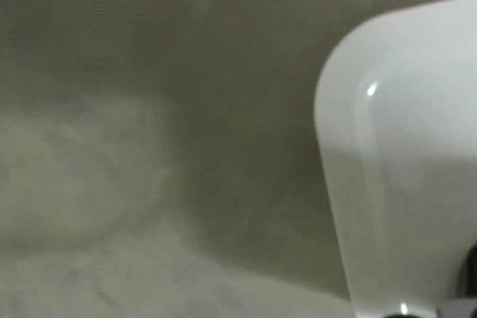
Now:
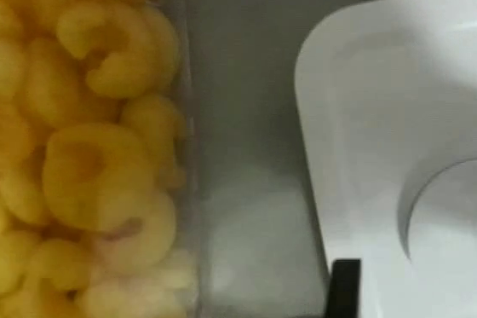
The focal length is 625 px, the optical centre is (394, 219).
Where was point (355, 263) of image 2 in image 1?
on the gripper
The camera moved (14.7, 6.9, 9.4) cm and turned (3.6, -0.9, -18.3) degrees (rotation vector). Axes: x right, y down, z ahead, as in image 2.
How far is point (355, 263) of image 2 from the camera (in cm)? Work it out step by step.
In image 1: it moves with the camera, so can't triangulate
Estimated depth: about 15.5 cm
